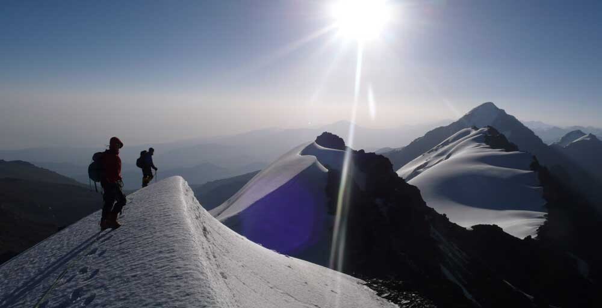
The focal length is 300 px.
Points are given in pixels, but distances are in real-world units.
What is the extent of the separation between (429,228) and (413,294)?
74.6 feet

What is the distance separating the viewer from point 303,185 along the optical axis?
3394 centimetres

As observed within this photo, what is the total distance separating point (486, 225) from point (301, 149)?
31813 millimetres

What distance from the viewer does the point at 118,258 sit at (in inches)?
245

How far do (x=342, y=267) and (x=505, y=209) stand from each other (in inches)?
1874

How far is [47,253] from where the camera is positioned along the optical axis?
25.8ft

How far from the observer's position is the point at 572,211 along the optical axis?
186 ft

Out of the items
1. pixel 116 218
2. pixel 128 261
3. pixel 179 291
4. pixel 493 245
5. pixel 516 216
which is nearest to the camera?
pixel 179 291

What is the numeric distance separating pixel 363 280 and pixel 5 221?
74.3m

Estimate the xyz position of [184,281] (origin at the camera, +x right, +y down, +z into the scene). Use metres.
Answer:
(-2.01, 2.20, 5.12)

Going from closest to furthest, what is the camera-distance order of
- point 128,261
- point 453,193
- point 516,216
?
point 128,261, point 516,216, point 453,193

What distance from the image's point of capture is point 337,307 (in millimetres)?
10602

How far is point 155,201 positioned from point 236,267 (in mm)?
3556

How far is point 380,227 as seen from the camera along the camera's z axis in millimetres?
30547

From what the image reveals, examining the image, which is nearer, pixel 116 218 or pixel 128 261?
pixel 128 261

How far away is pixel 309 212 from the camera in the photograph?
98.0 feet

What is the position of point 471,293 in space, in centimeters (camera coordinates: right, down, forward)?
(1748, 1432, 3047)

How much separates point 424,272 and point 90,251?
28639mm

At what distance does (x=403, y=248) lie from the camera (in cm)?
2966

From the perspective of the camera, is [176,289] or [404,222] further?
[404,222]

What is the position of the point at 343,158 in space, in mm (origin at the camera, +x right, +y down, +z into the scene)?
(6504, 692, 45438)

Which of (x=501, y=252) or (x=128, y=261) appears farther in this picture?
(x=501, y=252)

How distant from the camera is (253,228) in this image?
2553 cm
